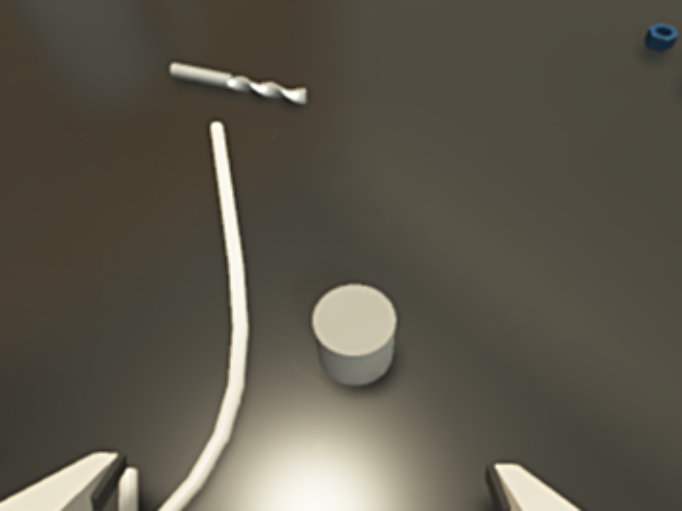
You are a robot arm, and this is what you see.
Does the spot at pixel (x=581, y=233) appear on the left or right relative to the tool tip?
Right
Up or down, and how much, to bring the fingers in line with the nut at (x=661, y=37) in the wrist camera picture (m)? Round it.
0.12 meters up
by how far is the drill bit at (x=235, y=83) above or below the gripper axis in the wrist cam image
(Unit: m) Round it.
0.10 meters up
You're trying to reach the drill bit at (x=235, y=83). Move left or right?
Left
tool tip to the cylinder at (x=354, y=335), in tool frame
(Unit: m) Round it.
0.01 meters right, 0.03 meters up, 0.03 meters forward
